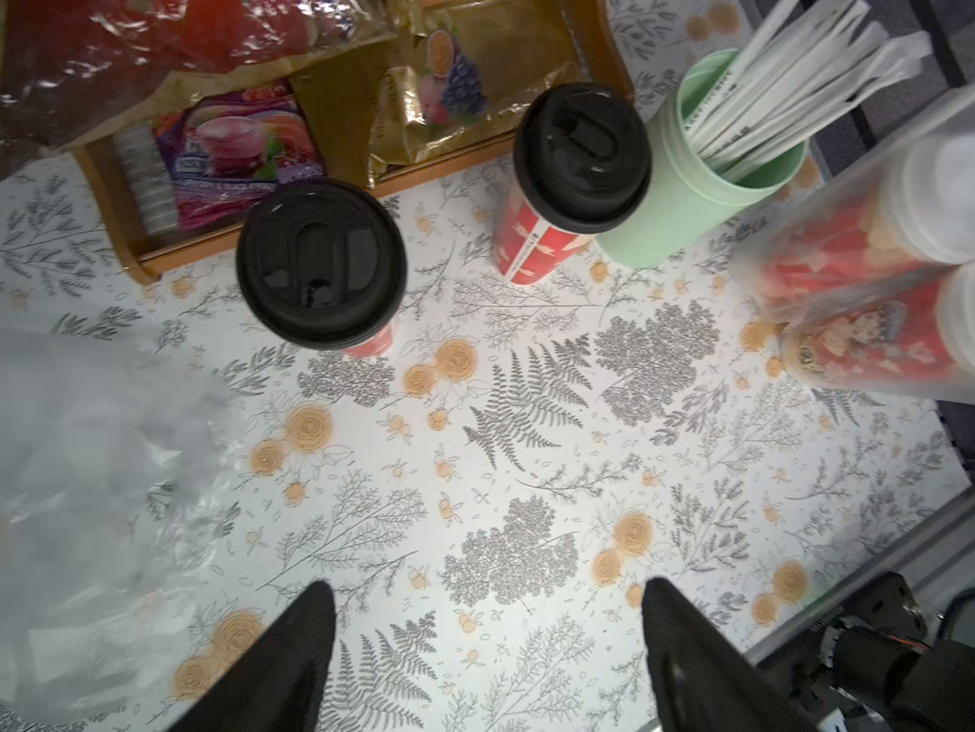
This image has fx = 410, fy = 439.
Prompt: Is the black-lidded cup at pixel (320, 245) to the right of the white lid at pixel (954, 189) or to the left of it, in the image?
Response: left

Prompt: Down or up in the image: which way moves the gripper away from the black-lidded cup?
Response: down

